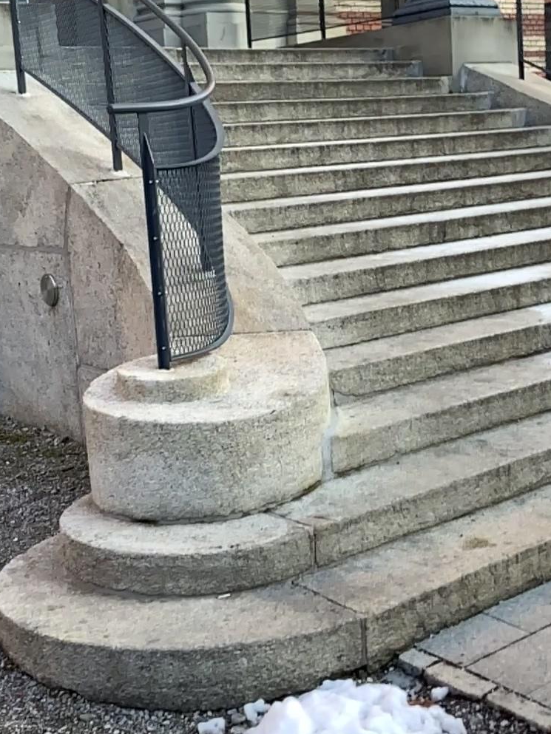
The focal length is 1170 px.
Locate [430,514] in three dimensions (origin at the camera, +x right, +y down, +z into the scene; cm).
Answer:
(52, 50, 401)

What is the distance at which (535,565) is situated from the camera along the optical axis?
393 centimetres

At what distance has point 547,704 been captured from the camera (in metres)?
3.17

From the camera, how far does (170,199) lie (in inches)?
169

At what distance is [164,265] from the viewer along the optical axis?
449 centimetres

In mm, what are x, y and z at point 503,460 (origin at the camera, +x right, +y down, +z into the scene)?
(841, 341, 4381)

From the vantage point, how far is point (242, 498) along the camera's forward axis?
382 centimetres

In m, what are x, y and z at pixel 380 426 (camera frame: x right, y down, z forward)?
(0.39, 0.22, 4.38)

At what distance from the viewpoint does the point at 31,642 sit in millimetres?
3405

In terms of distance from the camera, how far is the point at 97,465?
12.5 feet

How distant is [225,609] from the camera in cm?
343

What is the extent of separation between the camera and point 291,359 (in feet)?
13.9
